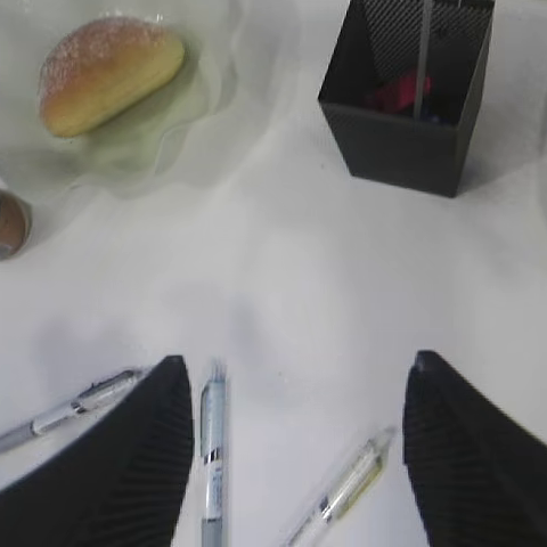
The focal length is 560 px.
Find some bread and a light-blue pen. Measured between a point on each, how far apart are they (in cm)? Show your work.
Bread: pixel (116, 59), depth ≈ 38.5 cm
Light-blue pen: pixel (214, 390), depth ≈ 36.2 cm
Gap across the image ≈ 23.2 cm
Depth gap = 38.5 - 36.2 = 2.3 cm
Distance = √(gap across the image² + depth gap²) = √(23.2² + 2.3²) = 23.3 cm
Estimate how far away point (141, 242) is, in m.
0.410
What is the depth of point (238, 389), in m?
0.367
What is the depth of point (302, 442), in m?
0.349
